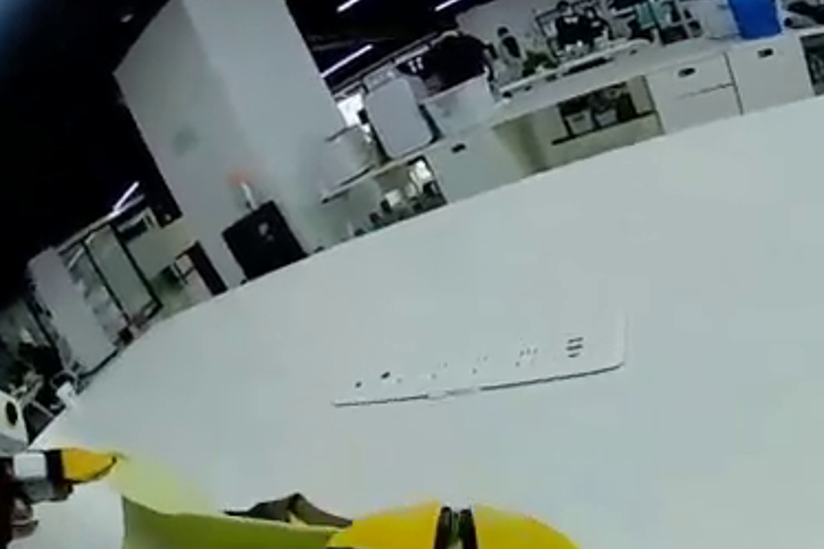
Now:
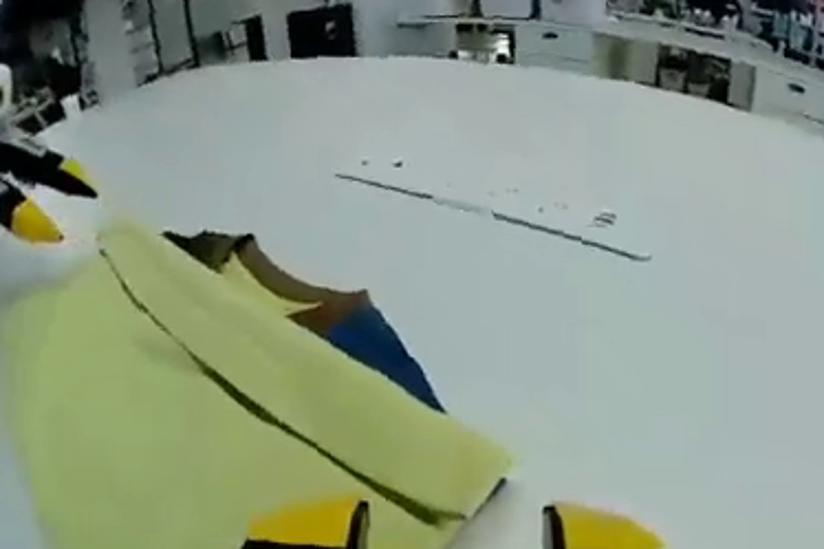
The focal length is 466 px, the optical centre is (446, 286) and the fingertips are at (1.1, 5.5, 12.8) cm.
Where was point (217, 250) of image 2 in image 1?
[276, 513]
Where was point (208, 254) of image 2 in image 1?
[268, 521]
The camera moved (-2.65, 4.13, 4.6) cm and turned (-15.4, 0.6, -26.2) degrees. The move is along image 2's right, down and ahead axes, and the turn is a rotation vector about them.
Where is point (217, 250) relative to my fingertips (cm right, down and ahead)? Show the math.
In image 1: (276, 513)
Lens distortion: too large to triangulate
Depth by eye ≈ 30.5 cm
Right of the camera ≈ -16.5 cm
Down from the camera ≈ -2.6 cm
From the fingertips = (right, down, depth) − fingertips = (-16.5, -2.6, 30.5) − (1.1, 5.5, 12.8) = (-17.6, -8.1, 17.7) cm
Between the fingers? no
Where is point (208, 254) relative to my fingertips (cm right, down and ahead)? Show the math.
In image 1: (268, 521)
Lens distortion: too large to triangulate
Depth by eye ≈ 30.3 cm
Right of the camera ≈ -17.2 cm
Down from the camera ≈ -2.3 cm
From the fingertips = (right, down, depth) − fingertips = (-17.2, -2.3, 30.3) − (1.1, 5.5, 12.8) = (-18.3, -7.8, 17.5) cm
Between the fingers? no
